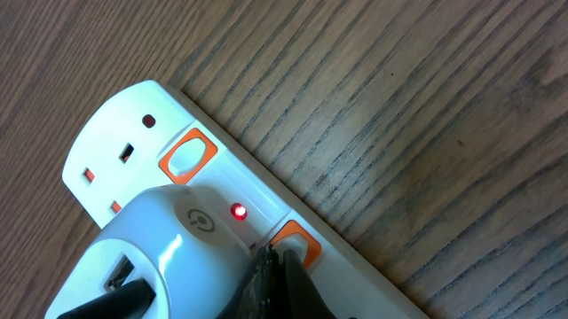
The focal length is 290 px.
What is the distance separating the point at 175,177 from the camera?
0.117 metres

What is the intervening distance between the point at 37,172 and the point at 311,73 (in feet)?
0.588

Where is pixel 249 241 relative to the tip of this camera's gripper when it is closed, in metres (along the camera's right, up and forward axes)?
(-0.011, 0.004, 0.011)

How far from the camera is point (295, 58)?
12.7 centimetres

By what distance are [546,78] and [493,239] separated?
0.195ft

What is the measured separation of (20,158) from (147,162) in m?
0.128

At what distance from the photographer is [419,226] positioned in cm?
11.1

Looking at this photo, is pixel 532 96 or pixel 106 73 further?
pixel 106 73

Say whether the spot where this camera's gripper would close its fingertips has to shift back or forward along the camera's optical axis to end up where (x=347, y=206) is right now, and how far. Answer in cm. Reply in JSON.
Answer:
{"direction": "forward", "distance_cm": 2.5}

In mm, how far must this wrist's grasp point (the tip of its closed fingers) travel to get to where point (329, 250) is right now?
19

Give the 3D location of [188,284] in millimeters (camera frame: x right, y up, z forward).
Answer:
(-24, -33, 75)

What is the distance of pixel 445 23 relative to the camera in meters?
0.109

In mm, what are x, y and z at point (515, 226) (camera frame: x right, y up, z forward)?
(83, -24, 102)

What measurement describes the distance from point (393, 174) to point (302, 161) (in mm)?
38

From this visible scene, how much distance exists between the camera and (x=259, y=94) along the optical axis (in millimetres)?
133

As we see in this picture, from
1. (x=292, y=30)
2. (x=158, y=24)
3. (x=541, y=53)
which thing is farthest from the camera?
(x=158, y=24)

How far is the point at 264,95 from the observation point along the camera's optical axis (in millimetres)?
132

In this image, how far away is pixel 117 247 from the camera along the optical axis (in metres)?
0.081

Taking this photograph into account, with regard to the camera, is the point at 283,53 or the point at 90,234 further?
the point at 90,234

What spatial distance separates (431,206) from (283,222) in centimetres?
5.7

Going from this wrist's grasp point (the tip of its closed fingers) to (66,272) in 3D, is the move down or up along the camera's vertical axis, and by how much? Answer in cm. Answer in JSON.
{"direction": "down", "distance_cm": 3.3}

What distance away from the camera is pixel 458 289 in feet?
0.351

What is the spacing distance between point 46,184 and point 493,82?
23.7cm

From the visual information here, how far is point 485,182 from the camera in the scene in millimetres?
105

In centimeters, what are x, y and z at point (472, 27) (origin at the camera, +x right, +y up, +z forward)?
(7.1, 4.9, 10.6)

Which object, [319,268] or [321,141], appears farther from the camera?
[321,141]

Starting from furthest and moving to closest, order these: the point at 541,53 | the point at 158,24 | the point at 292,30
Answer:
the point at 158,24 → the point at 292,30 → the point at 541,53
